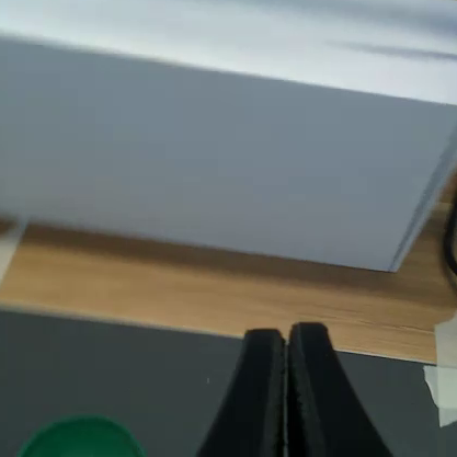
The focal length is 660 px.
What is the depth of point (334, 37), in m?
0.37
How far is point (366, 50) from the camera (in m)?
0.37
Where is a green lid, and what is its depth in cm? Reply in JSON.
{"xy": [79, 438], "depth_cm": 42.6}
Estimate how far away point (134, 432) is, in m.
0.43
